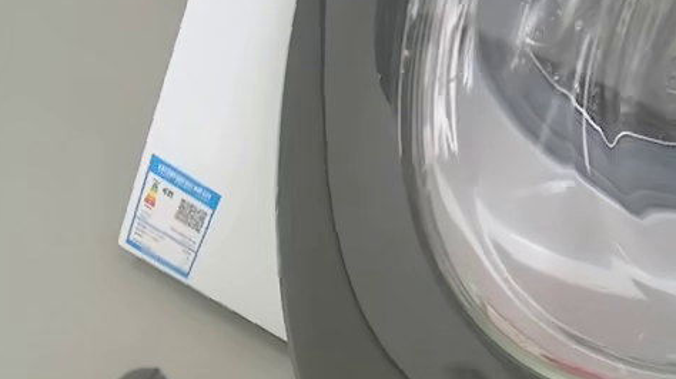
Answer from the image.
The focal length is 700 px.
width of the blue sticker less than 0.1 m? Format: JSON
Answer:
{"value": true}
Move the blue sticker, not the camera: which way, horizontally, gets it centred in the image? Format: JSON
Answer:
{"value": "right"}
